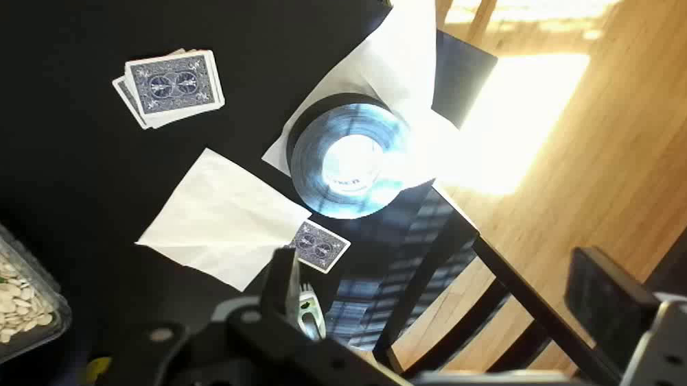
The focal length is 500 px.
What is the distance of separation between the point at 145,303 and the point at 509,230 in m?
1.467

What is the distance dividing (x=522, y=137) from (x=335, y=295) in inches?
45.00

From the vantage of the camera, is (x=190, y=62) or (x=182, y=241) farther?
(x=182, y=241)

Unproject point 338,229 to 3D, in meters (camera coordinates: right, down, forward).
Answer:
(-0.007, 0.052, 0.720)

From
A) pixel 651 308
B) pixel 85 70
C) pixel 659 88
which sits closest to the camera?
pixel 651 308

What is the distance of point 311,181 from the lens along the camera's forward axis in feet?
2.047

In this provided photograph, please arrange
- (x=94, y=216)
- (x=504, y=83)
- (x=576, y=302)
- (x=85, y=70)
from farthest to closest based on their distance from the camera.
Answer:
1. (x=504, y=83)
2. (x=94, y=216)
3. (x=85, y=70)
4. (x=576, y=302)

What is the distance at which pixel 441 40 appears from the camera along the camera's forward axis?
62.5 centimetres

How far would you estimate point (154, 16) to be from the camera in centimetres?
53.7

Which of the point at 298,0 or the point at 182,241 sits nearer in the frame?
the point at 298,0

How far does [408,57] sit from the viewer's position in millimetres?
614

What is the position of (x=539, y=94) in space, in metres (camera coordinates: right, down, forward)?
(0.623, -0.314, 1.615)

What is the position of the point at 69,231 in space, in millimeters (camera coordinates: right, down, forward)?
(-342, 48, 627)

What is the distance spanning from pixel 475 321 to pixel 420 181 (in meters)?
0.558

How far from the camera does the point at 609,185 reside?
187.4 cm

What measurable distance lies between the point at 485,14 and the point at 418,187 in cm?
91.8

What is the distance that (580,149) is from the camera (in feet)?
5.787

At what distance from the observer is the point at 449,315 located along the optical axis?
6.517 feet

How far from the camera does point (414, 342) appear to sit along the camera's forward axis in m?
2.020

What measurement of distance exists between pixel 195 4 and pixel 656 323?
0.538 meters

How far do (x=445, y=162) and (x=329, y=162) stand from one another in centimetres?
17.3

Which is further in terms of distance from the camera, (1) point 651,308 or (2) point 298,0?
(2) point 298,0

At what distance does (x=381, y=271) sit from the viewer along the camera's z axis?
0.777 meters
